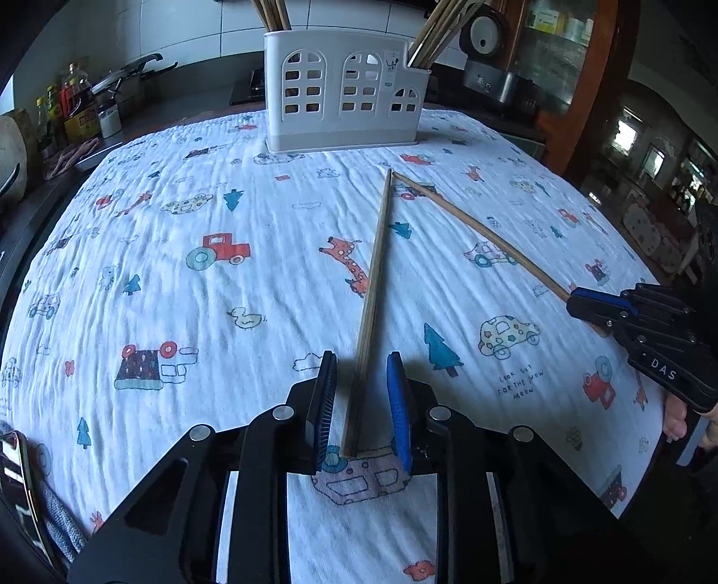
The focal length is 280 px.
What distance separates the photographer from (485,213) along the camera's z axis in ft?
0.766

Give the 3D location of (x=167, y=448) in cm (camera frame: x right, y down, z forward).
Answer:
(-9.0, 7.3, 8.8)

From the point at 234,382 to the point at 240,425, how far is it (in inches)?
0.83

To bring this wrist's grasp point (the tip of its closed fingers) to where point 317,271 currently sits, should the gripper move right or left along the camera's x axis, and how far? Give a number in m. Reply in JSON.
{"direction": "left", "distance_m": 0.027}

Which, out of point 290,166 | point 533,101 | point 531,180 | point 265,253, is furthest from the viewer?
point 533,101

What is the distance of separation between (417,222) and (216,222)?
0.156 m

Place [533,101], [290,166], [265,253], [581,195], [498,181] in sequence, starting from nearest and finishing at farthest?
[265,253] < [290,166] < [498,181] < [581,195] < [533,101]

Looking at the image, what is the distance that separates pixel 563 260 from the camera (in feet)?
0.684

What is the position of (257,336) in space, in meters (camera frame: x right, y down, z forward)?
(-0.053, 0.023, 0.133)

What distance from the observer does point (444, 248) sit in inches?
7.56

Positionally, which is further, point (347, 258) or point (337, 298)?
point (347, 258)

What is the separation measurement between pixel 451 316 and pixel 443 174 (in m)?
0.184

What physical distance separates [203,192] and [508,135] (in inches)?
37.13

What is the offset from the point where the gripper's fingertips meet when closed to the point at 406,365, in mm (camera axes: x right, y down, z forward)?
(23, 3, 3)

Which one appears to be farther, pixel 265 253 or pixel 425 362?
pixel 265 253

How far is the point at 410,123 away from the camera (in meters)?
0.303

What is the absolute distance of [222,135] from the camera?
1.022ft

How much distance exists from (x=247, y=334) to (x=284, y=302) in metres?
0.027

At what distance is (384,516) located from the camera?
3.38 inches

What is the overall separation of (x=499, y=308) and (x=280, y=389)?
13.7cm

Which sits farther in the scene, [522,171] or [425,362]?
[522,171]

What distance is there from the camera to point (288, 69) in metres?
0.202

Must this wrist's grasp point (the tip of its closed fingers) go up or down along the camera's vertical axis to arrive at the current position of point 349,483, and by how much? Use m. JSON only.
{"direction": "down", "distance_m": 0.045}

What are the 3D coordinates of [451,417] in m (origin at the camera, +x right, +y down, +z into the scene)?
(0.026, 0.037, 0.073)

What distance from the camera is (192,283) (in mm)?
148

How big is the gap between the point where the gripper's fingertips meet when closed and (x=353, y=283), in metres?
0.050

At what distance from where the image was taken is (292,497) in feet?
0.287
